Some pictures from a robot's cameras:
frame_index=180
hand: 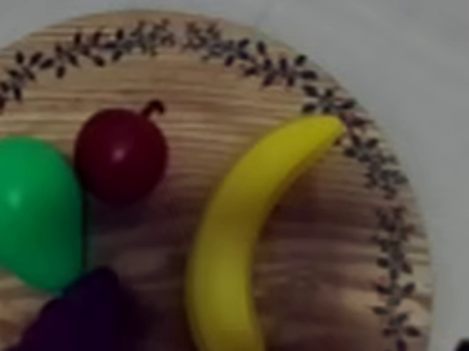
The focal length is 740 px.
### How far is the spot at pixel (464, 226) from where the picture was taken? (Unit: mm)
390 millimetres

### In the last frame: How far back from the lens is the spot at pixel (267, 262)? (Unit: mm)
381 millimetres

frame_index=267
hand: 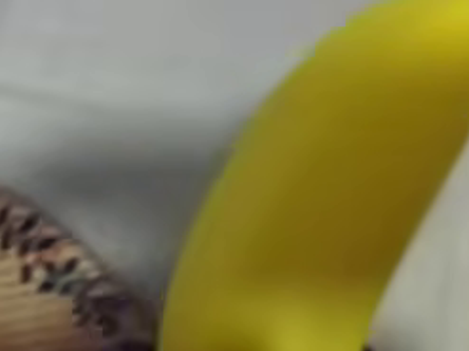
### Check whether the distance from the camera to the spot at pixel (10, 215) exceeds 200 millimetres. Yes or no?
Yes

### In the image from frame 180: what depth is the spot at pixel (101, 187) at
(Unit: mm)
358 millimetres

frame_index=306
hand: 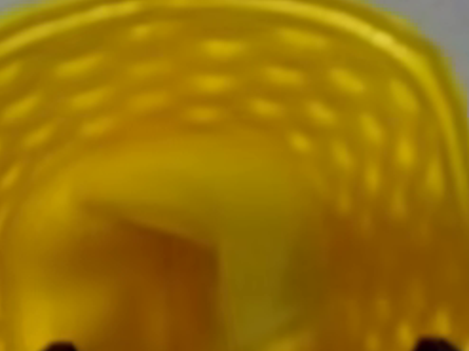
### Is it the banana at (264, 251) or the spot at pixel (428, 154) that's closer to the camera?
The spot at pixel (428, 154)

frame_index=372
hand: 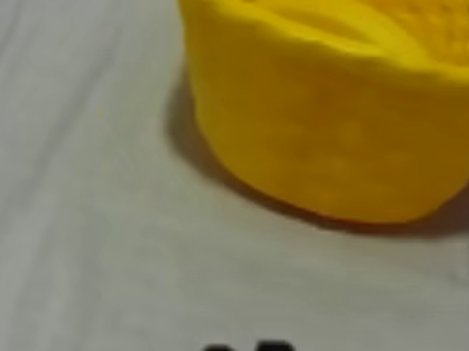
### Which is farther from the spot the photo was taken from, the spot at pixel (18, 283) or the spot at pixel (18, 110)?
The spot at pixel (18, 110)

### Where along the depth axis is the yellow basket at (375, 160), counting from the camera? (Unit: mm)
317 millimetres

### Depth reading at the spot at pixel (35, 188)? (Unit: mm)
344 millimetres

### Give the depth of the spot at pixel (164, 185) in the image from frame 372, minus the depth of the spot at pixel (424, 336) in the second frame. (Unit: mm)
62 millimetres

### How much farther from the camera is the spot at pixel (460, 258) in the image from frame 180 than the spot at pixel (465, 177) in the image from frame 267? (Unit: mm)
74 millimetres

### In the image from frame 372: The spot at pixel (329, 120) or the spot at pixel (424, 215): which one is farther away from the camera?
The spot at pixel (424, 215)

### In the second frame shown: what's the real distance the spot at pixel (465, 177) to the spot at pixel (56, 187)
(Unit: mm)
176 millimetres

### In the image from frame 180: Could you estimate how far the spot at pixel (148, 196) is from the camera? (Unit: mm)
390 millimetres

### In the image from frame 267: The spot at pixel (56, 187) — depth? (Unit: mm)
304 millimetres

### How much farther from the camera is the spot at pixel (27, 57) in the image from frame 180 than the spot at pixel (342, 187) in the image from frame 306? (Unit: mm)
116 millimetres

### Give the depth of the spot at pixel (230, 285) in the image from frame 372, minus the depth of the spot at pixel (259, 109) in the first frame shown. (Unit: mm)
-73 millimetres

